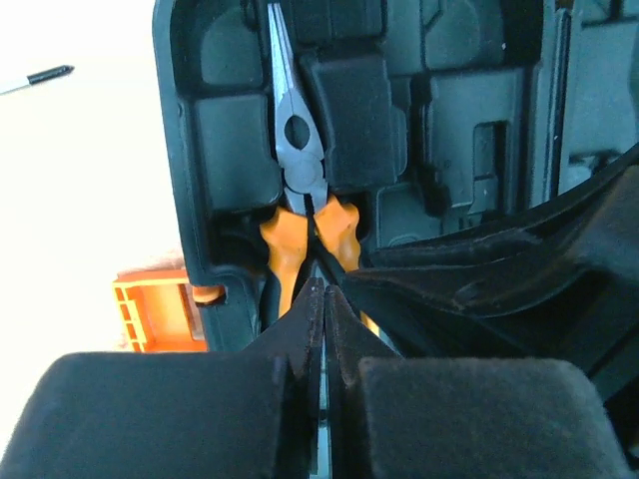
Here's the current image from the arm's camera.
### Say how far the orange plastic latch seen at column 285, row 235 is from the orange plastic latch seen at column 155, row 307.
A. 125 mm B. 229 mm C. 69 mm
C. 69 mm

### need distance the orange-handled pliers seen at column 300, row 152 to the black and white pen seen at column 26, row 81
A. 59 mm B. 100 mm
B. 100 mm

